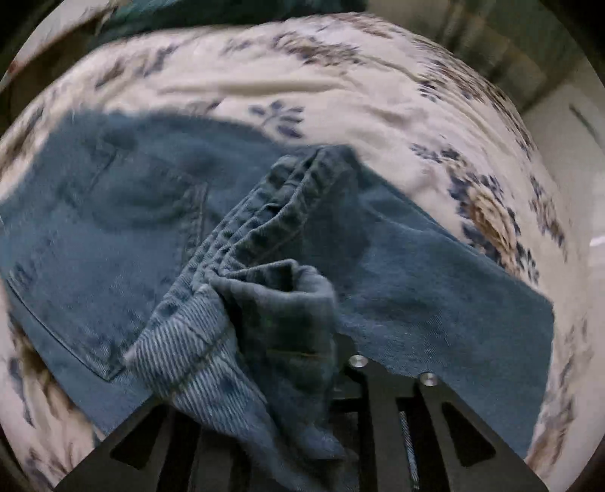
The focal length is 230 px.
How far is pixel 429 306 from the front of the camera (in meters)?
0.123

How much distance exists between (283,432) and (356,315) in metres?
0.076

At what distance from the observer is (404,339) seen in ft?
0.384

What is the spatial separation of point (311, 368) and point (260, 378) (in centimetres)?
1.9

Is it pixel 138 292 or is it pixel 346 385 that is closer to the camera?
pixel 346 385

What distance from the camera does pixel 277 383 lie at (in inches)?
2.75

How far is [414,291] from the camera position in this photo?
12.5 centimetres

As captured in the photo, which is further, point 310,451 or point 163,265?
point 163,265

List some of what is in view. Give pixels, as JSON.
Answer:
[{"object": "leg hems", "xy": [265, 235]}]

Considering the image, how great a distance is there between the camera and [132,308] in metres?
0.110

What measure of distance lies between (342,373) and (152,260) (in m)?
0.127

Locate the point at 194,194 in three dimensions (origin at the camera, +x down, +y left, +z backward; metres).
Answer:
(-0.045, 0.075, -0.148)

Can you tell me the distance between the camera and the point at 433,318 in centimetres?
12.1

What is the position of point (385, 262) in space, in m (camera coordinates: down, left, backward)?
(0.002, -0.052, -0.135)

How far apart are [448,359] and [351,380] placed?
87 mm

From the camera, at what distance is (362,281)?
130mm

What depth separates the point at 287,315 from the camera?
70 millimetres
